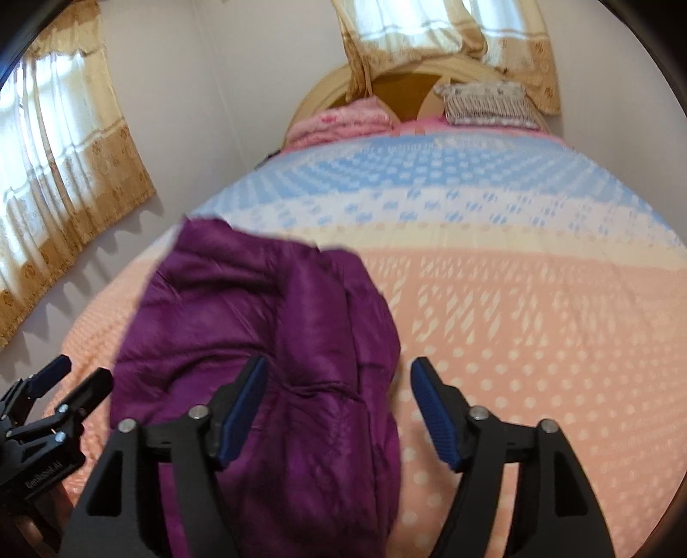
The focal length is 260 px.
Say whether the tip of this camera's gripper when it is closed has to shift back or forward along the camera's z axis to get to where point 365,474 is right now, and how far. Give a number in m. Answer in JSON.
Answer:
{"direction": "back", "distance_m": 0.029}

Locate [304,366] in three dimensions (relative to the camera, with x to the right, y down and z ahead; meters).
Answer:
(-0.017, 0.040, 0.141)

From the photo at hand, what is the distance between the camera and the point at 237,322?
7.12 inches

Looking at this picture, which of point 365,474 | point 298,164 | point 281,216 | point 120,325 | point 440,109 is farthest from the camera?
point 440,109

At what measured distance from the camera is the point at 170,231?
739 mm

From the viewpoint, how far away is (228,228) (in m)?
0.233

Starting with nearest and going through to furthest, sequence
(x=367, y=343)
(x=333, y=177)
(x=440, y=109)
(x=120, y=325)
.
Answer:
1. (x=367, y=343)
2. (x=120, y=325)
3. (x=333, y=177)
4. (x=440, y=109)

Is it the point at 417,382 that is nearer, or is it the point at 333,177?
the point at 417,382

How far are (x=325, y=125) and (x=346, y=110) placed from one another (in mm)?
153

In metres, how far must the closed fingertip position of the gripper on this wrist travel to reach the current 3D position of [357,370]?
0.024

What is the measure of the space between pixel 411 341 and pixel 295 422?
12.4 centimetres

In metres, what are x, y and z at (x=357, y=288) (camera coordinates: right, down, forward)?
(0.017, -0.003, 0.195)

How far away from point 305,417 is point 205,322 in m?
0.108

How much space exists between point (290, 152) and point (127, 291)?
114.5cm

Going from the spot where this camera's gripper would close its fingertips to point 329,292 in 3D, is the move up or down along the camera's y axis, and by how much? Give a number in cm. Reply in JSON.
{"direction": "up", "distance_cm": 3.7}

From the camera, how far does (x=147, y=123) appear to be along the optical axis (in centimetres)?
115.4

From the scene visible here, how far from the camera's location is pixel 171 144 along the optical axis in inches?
54.70

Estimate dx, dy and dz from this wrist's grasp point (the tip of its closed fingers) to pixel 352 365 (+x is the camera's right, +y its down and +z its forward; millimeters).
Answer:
(8, 3, 13)

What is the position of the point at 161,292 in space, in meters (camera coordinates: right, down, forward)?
(-0.169, -0.001, 0.216)

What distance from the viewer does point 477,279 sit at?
0.822 ft

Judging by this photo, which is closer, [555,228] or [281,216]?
[555,228]

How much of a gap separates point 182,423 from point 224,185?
2.277m

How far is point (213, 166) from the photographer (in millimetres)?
1789

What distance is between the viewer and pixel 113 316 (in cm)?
39.4

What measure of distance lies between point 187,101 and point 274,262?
2.166 m

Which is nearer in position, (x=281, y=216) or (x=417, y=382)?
(x=417, y=382)

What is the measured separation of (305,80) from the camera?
55.70 inches
